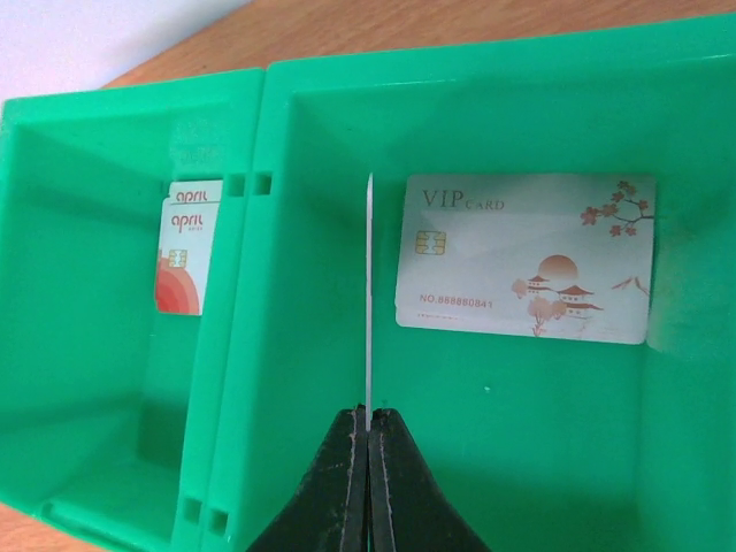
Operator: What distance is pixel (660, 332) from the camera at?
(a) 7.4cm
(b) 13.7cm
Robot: (b) 13.7cm
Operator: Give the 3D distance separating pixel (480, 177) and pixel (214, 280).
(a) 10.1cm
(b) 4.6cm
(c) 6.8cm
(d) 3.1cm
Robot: (a) 10.1cm
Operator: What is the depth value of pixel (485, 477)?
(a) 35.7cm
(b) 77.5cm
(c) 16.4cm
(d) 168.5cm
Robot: (c) 16.4cm
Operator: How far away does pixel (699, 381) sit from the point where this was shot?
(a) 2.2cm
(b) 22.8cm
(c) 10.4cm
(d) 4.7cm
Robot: (c) 10.4cm
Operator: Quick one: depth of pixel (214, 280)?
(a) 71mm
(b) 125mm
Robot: (b) 125mm
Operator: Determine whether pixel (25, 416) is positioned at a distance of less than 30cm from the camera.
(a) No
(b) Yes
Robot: (b) Yes
